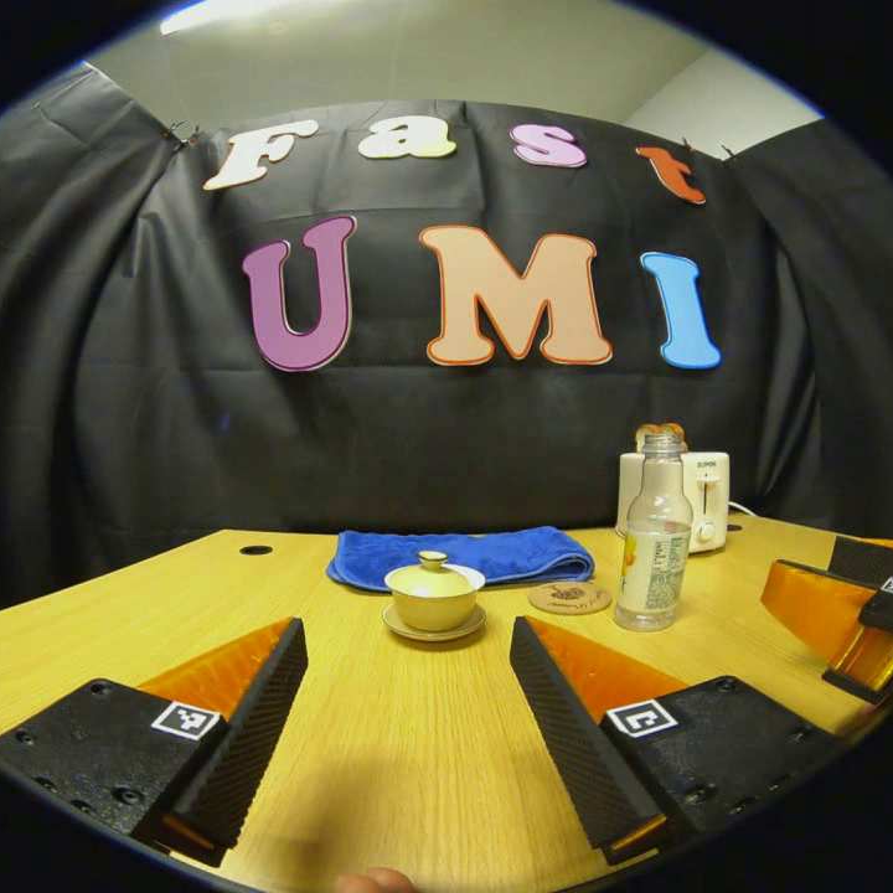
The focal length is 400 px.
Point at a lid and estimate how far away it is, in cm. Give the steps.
Location: (427, 581)
Opposite edges: (388, 573), (459, 573)
Size in pixels = 459 − 388 = 71 px
Actual size ≈ 5.7 cm
Depth = focal length × actual size / size in pixels = 400 × 5.7 / 71 = 32.1 cm
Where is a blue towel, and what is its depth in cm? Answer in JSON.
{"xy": [526, 556], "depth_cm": 46.6}
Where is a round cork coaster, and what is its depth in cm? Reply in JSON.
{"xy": [564, 597], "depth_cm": 36.5}
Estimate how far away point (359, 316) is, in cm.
66.8
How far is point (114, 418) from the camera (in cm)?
62.5
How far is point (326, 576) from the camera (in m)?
0.472
